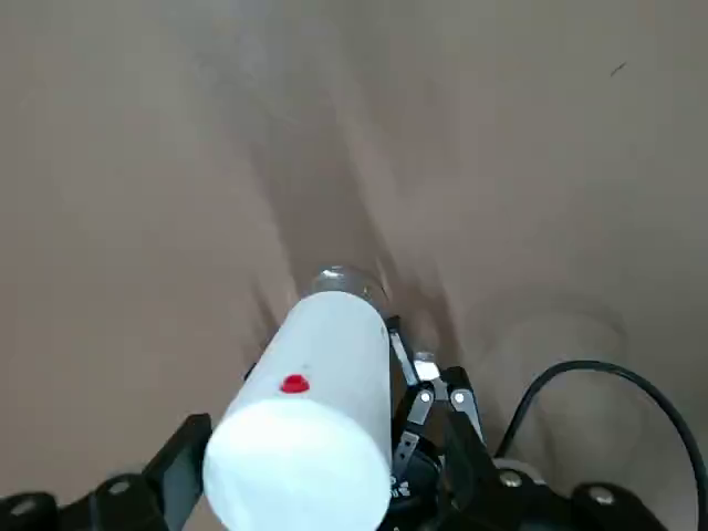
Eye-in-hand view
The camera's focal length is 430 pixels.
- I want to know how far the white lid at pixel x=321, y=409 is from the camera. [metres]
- Roughly 0.121 m from the viewpoint.
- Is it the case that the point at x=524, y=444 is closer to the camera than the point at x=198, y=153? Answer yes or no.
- no
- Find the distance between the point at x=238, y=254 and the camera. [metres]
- Looks like 0.294 m.
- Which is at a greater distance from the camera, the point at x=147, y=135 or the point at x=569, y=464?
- Probably the point at x=569, y=464.
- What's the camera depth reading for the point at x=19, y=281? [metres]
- About 0.301 m from the camera.
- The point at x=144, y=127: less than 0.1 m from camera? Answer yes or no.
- no
